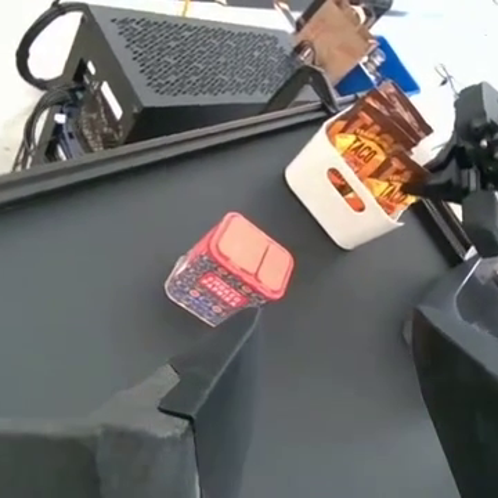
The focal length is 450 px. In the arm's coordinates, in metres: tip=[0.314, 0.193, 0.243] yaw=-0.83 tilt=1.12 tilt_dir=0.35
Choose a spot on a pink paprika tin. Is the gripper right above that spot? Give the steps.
Pink paprika tin: pixel (230, 275)
Going straight down, the gripper lands at: (56, 480)
Gap right in the image ≈ 0.061 m
Gap up in the image ≈ 0.131 m
Image right, in the arm's axes = (cos(yaw), sin(yaw)) = (cos(-0.83), sin(-0.83)) = (0.675, -0.738)
Image up, in the arm's axes = (-sin(yaw), cos(yaw)) = (0.738, 0.675)
Move = gap right × image right + gap up × image up = 0.061 × (0.675, -0.738) + 0.131 × (0.738, 0.675) = (0.138, 0.043) m
Target = tip + move = (0.314, 0.193) + (0.138, 0.043) = (0.452, 0.236) m
Length of the move = √(0.138² + 0.043²) = 0.145 m
Lined up (within 0.02 m)? 0.145 ≥ 0.02, so no
